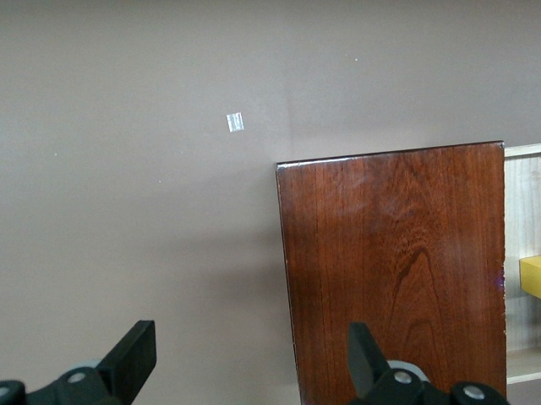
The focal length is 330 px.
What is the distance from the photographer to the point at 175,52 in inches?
21.21

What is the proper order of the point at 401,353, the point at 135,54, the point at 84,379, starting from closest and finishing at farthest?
the point at 84,379 < the point at 401,353 < the point at 135,54

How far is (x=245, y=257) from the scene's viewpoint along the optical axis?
23.10 inches

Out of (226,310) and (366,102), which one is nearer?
(366,102)

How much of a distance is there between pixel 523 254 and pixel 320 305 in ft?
1.094

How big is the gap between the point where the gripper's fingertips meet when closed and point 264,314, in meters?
0.458

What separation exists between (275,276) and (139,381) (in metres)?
0.466

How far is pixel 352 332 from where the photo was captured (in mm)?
146

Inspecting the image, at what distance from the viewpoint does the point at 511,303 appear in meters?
0.491

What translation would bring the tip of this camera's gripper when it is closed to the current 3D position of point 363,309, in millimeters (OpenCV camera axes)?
(116, 59, 220)

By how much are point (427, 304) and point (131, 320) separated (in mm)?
500

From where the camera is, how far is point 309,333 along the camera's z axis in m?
0.386

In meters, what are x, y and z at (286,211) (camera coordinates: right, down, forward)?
(0.015, 0.006, 0.367)

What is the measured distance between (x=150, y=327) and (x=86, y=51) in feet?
1.831

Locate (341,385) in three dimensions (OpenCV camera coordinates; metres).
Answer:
(0.083, 0.218, 0.396)

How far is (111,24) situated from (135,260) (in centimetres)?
39.8

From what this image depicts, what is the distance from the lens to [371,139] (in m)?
0.564

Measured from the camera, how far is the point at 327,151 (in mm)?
566

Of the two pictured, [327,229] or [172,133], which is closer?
[327,229]

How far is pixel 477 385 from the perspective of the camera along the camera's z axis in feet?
0.316

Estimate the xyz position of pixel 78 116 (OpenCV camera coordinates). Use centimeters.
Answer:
(-33.0, -15.1, 54.9)

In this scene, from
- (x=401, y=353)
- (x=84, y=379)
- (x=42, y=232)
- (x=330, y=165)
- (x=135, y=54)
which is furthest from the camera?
(x=42, y=232)

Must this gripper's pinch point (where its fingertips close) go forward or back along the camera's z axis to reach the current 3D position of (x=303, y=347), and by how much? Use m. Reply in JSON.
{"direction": "forward", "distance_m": 0.224}

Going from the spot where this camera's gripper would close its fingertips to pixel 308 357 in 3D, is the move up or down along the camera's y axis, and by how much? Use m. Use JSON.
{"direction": "down", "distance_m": 0.119}

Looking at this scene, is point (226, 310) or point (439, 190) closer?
point (439, 190)

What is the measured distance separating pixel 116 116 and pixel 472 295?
58.8cm

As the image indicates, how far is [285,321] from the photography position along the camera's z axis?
23.76 inches
